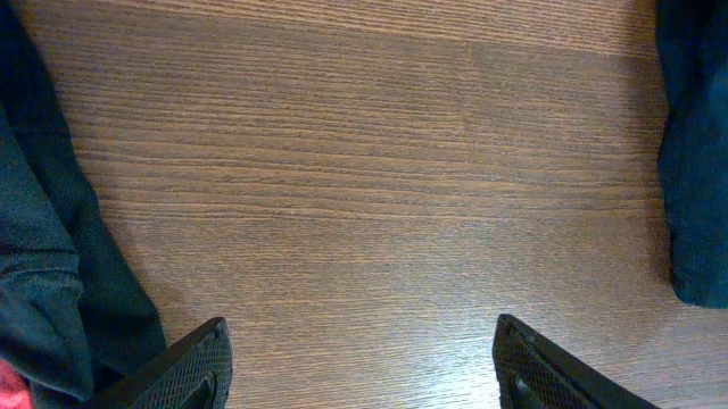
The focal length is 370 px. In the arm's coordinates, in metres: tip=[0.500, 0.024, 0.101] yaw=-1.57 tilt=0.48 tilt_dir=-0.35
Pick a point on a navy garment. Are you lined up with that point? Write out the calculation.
Navy garment: pixel (82, 334)
Where the gripper would land: (327, 265)
Offset right in the image: about -0.113 m
Offset up in the image: about -0.027 m
Image right, in the arm's axes = (cos(yaw), sin(yaw)) = (cos(-1.57), sin(-1.57)) = (0.001, -1.000)
Image up, in the arm's axes = (-sin(yaw), cos(yaw)) = (1.000, 0.001)
Move = offset right * image right + offset up * image up = -0.113 * (0.001, -1.000) + (-0.027) * (1.000, 0.001) = (-0.027, 0.113) m
New position = tip + move = (0.500, 0.024) + (-0.027, 0.113) = (0.473, 0.137) m
Length of the move = sqrt((-0.027)^2 + 0.113^2) = 0.116 m
Lined up (within 0.02 m)? 0.116 >= 0.02, so no
